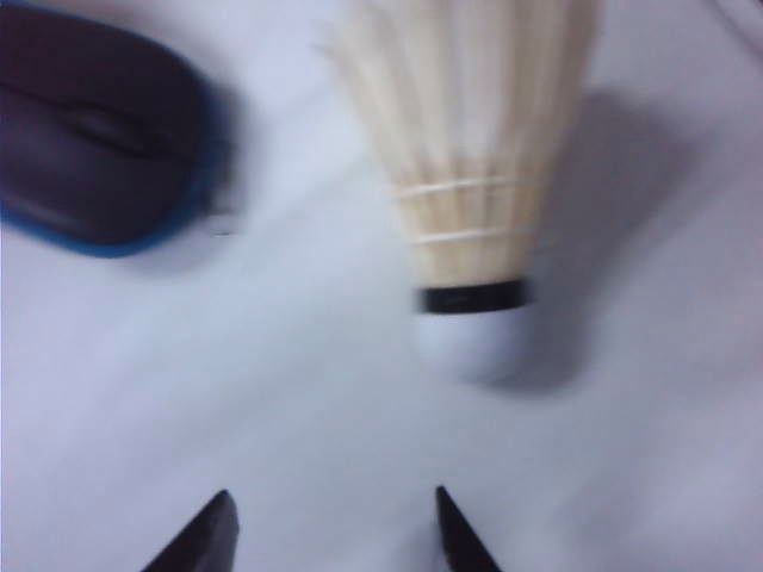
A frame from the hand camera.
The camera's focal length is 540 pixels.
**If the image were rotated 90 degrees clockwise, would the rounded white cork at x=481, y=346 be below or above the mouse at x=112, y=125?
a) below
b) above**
a)

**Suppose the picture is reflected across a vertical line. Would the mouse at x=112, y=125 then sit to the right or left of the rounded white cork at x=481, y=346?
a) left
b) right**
b)

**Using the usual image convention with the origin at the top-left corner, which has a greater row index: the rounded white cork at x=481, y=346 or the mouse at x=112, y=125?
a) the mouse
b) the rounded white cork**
b)

